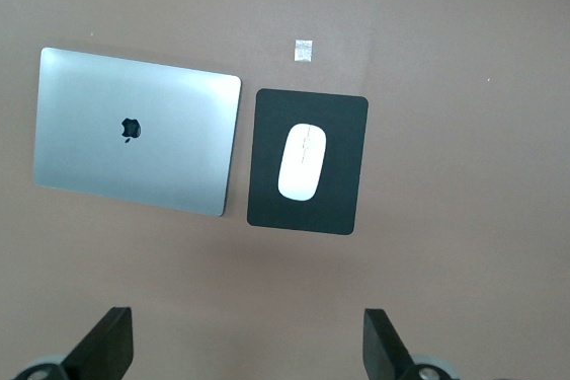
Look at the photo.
Which side would I find the mouse at <302, 162> on relative to my fingers, left or right?
=> Hmm, right.
Camera-to-mouse at <302, 162> range, in centimetres?
=> Approximately 58.4 cm.
Does the hand have to go higher or lower in its camera image to point at the mouse at <302, 162>?
=> Direction: up.
